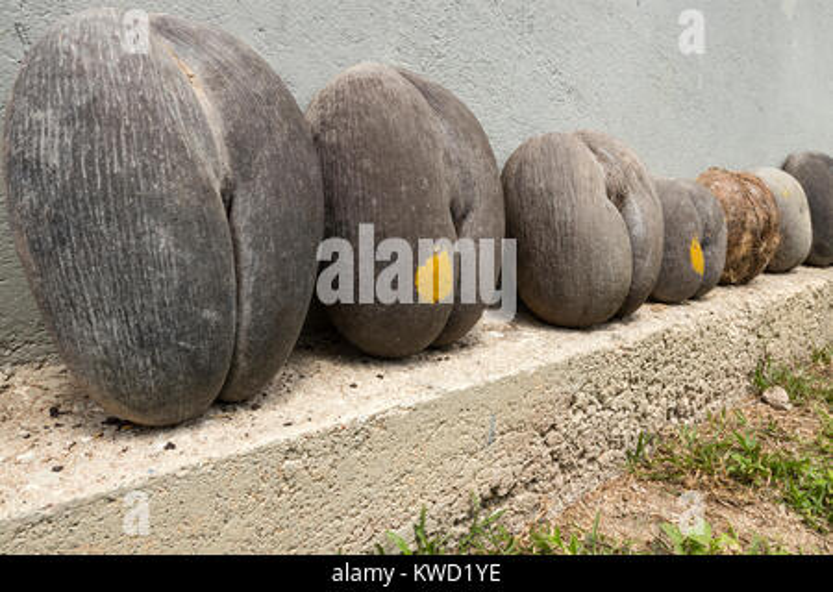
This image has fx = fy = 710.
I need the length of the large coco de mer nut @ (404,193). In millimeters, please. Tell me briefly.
It's 302 mm long.
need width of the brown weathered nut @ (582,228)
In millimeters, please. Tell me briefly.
250 mm or so.
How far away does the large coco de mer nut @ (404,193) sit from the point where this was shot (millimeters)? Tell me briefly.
Maybe 739 mm.
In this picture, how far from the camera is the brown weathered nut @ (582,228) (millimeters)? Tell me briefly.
I'd estimate 902 mm.
